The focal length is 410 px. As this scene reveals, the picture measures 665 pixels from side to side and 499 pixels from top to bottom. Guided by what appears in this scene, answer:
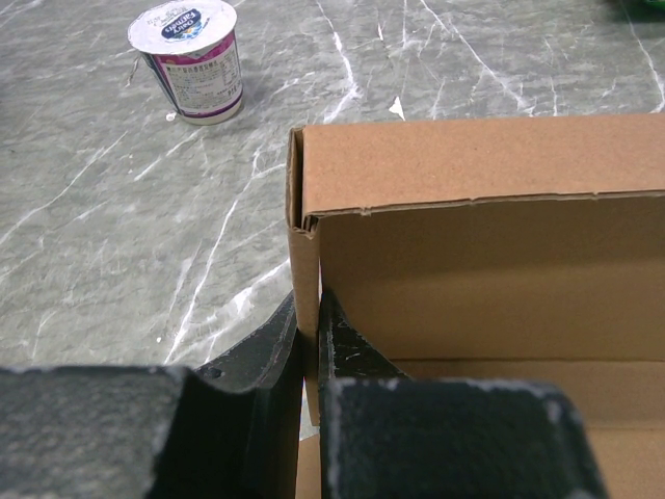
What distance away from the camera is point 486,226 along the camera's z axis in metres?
0.119

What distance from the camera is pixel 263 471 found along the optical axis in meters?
0.068

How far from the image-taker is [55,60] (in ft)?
1.240

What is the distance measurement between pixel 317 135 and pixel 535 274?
0.095 metres

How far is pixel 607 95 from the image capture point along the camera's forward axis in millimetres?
304

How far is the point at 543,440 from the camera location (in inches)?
1.21

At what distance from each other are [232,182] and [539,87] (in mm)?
246

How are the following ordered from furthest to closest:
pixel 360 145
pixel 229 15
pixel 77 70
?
pixel 77 70
pixel 229 15
pixel 360 145

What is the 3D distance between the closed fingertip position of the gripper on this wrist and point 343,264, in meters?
0.025

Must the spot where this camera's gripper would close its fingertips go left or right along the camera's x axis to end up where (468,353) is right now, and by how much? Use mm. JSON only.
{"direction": "right", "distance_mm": 67}

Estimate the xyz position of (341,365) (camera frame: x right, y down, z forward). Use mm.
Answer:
(2, 23, 82)

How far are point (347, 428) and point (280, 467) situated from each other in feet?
0.180

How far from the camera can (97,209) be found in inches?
10.58

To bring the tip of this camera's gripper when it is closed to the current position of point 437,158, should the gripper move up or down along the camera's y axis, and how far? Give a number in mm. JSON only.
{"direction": "up", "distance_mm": 37}

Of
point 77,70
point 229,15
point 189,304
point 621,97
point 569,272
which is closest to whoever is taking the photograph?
point 569,272

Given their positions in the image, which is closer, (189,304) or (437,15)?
(189,304)

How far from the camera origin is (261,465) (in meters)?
0.064

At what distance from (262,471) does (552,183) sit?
0.075 meters

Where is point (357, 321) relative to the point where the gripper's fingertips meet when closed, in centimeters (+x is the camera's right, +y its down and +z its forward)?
(1.6, 1.0, 1.1)

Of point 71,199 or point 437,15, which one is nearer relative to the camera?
point 71,199

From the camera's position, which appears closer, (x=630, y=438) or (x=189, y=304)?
(x=630, y=438)

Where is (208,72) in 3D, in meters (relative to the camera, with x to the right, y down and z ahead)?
(-0.082, -0.120, 0.270)

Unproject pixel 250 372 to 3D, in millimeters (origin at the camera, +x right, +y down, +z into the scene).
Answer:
(-15, 22, 76)

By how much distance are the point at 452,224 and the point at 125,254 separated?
0.207 meters

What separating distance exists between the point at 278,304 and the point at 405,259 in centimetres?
10.9

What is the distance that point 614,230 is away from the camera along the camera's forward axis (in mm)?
123

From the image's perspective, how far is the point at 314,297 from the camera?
9.9cm
